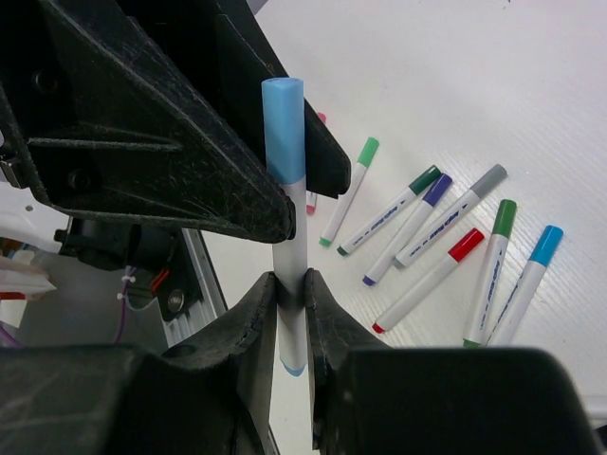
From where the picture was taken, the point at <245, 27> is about 4.8 inches away.
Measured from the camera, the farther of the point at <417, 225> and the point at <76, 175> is the point at <417, 225>.
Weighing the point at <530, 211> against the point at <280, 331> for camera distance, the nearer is the point at <280, 331>.
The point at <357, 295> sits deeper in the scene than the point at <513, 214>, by 2.4 inches.
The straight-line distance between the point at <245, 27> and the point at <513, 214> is 10.1 inches.
